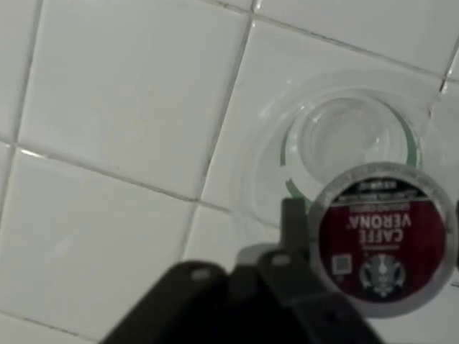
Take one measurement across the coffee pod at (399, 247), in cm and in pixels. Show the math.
Physical size ≈ 4.9 cm
Edge pixels: (324, 188), (444, 283)
Size in the image = √((444 - 324)² + (283 - 188)²) = 153 px
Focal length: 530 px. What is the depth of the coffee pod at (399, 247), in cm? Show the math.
Depth = focal length · physical size / size in the image = 530 · 4.9 / 153 = 17.0 cm
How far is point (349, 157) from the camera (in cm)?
30.5
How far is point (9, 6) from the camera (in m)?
0.295
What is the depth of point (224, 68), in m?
0.298
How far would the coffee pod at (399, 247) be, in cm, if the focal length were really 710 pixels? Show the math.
Depth = focal length · physical size / size in the image = 710 · 4.9 / 153 = 22.7 cm
